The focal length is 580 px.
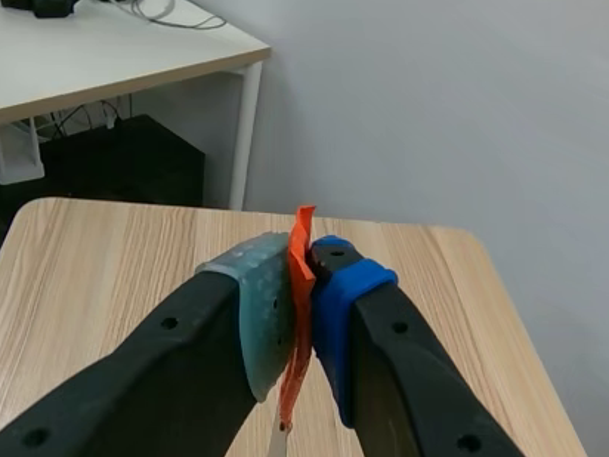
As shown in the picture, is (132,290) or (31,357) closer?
(31,357)

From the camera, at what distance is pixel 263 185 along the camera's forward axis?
138.9cm

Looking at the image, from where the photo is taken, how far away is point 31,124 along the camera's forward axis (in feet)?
3.447

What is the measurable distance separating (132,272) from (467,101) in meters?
0.605

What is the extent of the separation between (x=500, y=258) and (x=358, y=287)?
38.47 inches

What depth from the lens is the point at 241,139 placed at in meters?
1.306

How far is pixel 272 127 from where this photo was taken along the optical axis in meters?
1.296

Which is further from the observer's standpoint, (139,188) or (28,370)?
(139,188)

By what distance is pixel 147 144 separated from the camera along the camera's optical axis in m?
1.305

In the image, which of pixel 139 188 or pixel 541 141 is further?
pixel 139 188

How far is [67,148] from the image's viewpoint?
1.232m

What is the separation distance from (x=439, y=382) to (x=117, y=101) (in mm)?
1516

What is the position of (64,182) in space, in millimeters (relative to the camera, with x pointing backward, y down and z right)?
(-1148, -87, -457)

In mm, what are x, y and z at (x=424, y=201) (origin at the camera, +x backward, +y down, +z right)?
(-1088, -50, 229)

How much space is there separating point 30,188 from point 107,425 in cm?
115.5

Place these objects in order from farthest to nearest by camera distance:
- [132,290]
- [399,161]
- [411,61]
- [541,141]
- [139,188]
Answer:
[139,188], [399,161], [411,61], [541,141], [132,290]

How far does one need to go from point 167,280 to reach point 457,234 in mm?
397

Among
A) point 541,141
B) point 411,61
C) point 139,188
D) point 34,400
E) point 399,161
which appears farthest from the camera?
point 139,188

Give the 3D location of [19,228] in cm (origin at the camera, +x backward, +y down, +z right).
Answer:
(-67.9, 0.0, -32.0)

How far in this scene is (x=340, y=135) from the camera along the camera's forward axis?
1.171 meters

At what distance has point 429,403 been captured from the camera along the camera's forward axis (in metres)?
0.070

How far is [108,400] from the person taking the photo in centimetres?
7.1

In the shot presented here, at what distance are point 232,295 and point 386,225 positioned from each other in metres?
0.707
